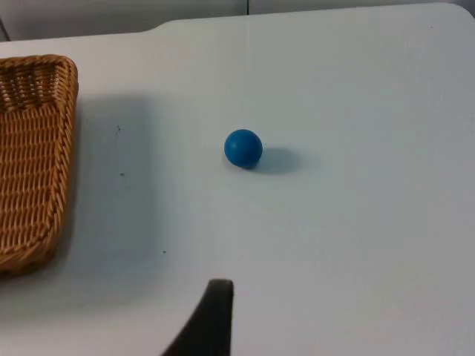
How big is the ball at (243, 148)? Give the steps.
True size: about 4.3 cm
Edge pixels: (224, 142), (261, 154)
Size in the image = sqrt((261 - 224)^2 + (154 - 142)^2) = 39 px
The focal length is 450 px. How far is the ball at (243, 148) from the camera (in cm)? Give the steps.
Depth = focal length * true size / size in the image = 450 * 4.3 / 39 = 49.6 cm
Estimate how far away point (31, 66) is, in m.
0.557
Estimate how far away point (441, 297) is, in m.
0.415
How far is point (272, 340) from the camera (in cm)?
39.3
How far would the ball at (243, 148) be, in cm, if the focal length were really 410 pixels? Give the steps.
Depth = focal length * true size / size in the image = 410 * 4.3 / 39 = 45.2 cm
